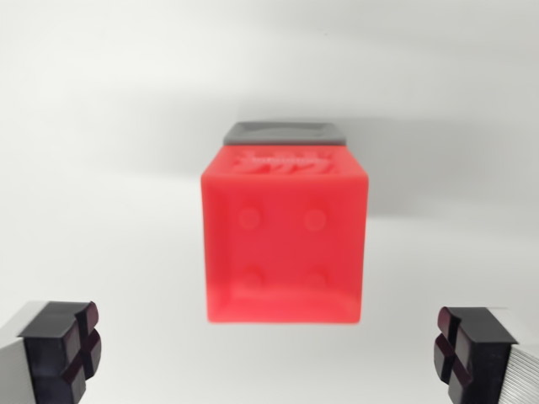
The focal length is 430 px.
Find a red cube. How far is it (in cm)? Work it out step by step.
Location: (285, 185)
Edges: (203, 221), (364, 223)
Size in the image = √((364 - 203)² + (223 - 221)²) = 161 px
Actual size ≈ 5.3 cm
Distance from the camera = focal length · actual size / size in the image = 430 · 5.3 / 161 = 14.2 cm
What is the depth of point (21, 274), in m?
0.265
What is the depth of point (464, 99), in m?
0.230
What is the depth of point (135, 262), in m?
0.261
